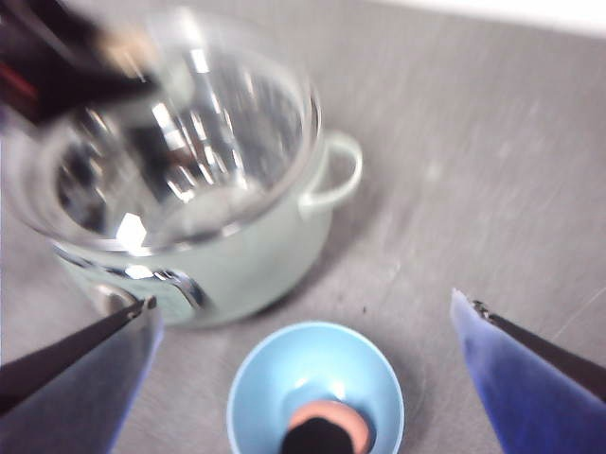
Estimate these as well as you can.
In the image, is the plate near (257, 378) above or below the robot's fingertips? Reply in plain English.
The plate near (257, 378) appears below the robot's fingertips in the image.
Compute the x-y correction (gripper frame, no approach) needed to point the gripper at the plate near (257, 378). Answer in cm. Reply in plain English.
The in-plane displacement from the gripper axis to the plate near (257, 378) amounts to 4.0 centimeters left and 15.1 centimeters down.
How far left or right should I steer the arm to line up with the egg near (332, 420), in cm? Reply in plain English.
Taken left-right from the claw, the egg near (332, 420) is located 1.6 centimeters right.
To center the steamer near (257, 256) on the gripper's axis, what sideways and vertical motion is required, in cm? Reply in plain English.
The sideways and vertical offset from the gripper's axis to the steamer near (257, 256) is 3.9 centimeters left and 6.3 centimeters down.
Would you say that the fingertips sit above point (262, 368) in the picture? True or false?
True.
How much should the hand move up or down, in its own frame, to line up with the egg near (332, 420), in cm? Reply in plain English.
The gripper's vertical error to the egg near (332, 420), expressed in its own frame, is 16.7 centimeters down.
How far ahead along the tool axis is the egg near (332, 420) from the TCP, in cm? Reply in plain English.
In the pointing direction, the distance still to close between the jaws and the egg near (332, 420) is 11.8 centimeters.
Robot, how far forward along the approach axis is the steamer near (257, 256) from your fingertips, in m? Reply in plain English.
Depth-wise, along the approach, the steamer near (257, 256) lies in front of the fingers by 0.171 meters.
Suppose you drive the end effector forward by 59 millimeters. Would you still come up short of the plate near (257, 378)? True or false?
True.
